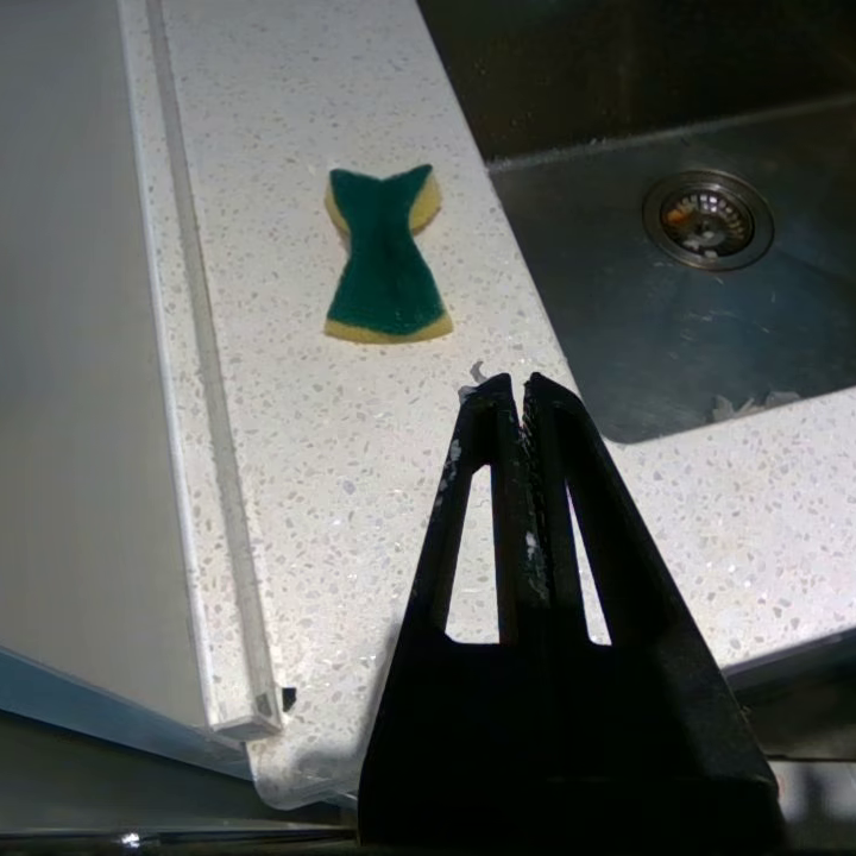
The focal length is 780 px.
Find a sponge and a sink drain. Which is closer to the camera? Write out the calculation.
Sponge: pixel (385, 307), depth ≈ 35.3 cm
Sink drain: pixel (707, 221), depth ≈ 64.8 cm
Compare the depths: 35.3 < 64.8
Closer to the camera: sponge
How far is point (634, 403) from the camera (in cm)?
56.4
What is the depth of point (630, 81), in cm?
66.0
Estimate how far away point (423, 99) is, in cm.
41.7
